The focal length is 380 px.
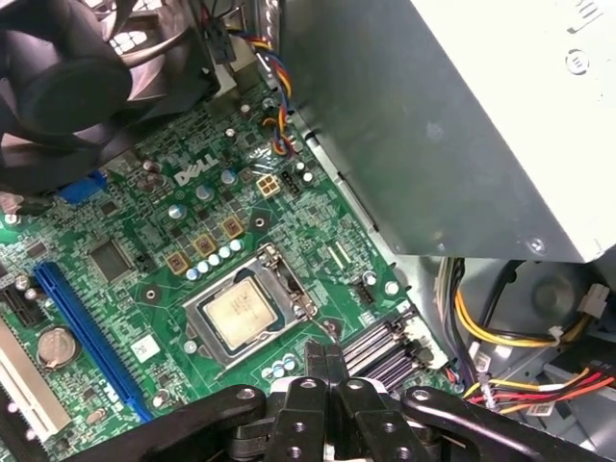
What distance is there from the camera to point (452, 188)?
0.418ft

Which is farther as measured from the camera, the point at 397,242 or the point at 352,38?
the point at 397,242

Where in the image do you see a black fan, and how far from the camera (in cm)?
(66, 76), 11.4 cm

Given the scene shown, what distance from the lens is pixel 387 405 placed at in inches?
4.09

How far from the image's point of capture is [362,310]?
232 mm

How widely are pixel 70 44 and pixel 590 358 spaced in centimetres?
28.2

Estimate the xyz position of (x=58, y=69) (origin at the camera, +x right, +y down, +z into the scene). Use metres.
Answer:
(-0.073, -0.050, 0.112)

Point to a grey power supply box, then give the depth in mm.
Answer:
(434, 124), 114 mm

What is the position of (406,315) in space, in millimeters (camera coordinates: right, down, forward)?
(59, 45, 225)

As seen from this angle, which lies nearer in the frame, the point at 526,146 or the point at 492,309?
the point at 526,146

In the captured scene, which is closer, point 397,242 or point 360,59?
point 360,59

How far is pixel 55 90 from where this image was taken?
0.12 m

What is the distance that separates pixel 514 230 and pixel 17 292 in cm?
24.3

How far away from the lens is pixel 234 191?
0.23 m

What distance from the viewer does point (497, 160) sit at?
97 millimetres

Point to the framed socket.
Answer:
(290, 282)

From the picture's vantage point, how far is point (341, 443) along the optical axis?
0.345 feet

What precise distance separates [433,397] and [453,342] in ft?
0.45

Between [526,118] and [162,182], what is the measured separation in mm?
189

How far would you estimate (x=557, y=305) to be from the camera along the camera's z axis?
0.25m
